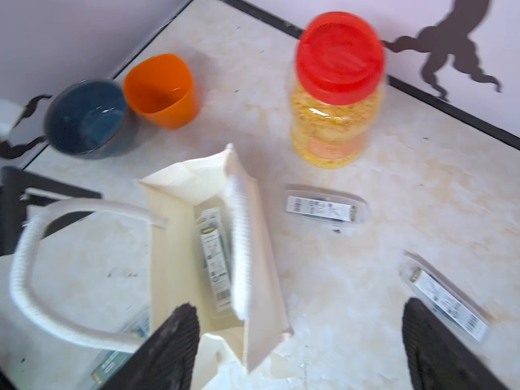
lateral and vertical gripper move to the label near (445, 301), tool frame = right by 20.8 cm, down by 25.2 cm
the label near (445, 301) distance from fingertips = 38.8 cm
